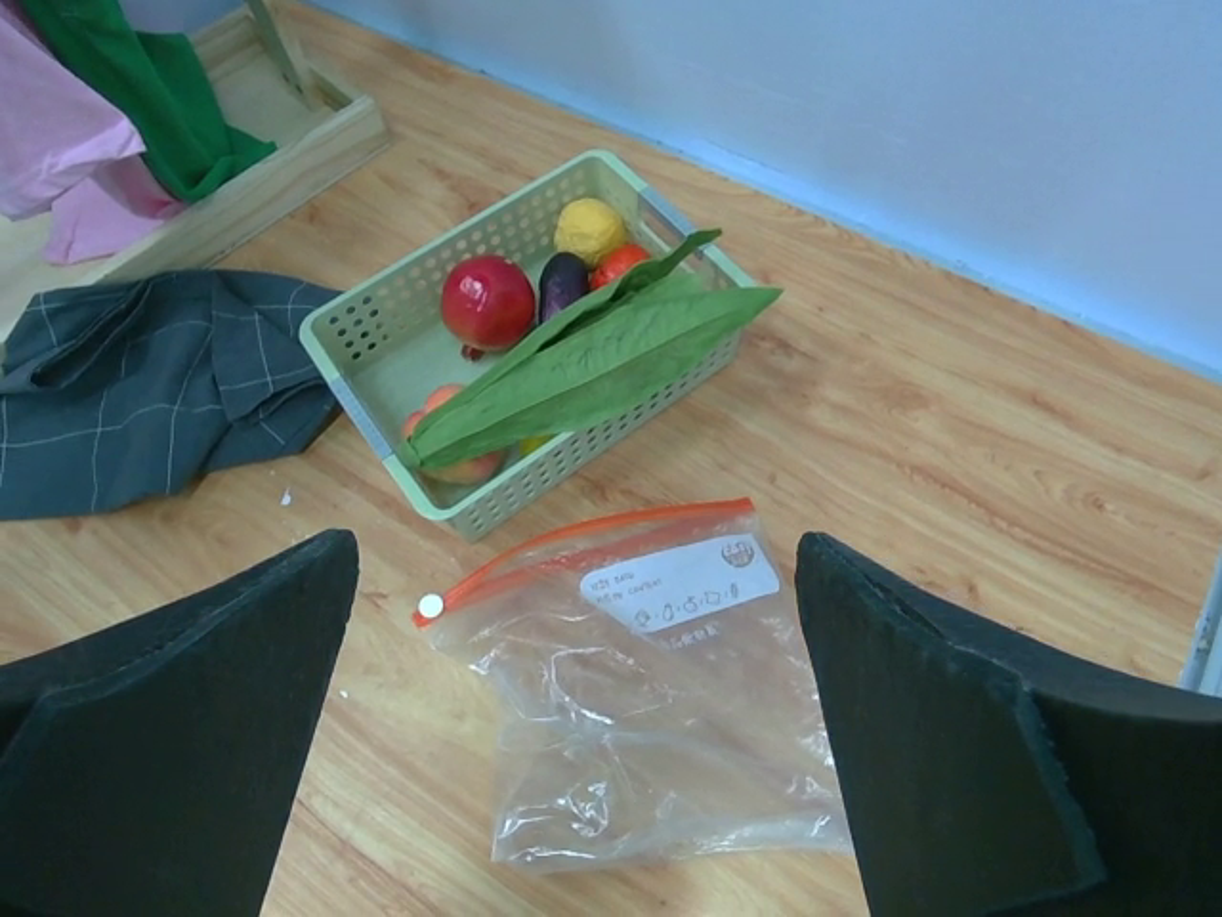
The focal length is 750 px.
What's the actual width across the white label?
5.0 centimetres.
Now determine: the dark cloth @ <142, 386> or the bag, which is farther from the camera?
The dark cloth.
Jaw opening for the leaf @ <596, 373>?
6.3 centimetres.
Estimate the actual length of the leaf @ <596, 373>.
24.7 centimetres.
